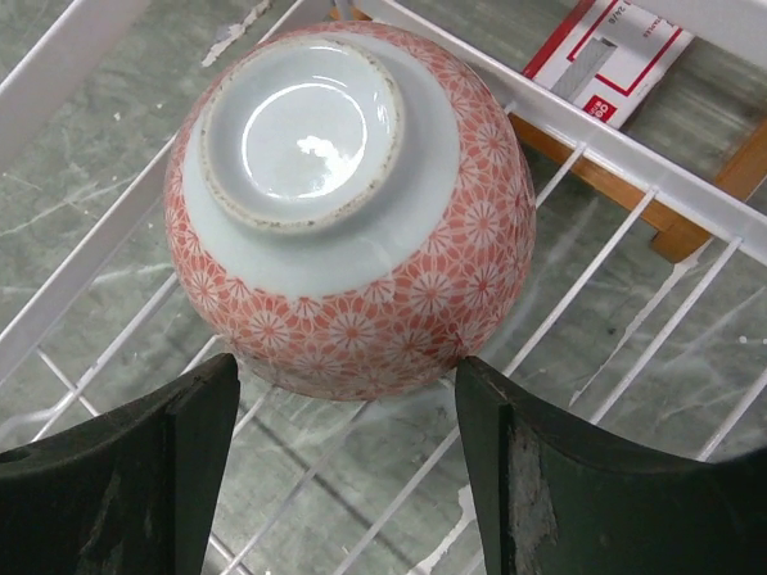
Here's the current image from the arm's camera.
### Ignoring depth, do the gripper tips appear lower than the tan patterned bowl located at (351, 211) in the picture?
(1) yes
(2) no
(1)

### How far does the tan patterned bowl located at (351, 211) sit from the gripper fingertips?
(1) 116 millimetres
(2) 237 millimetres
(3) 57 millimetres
(3)

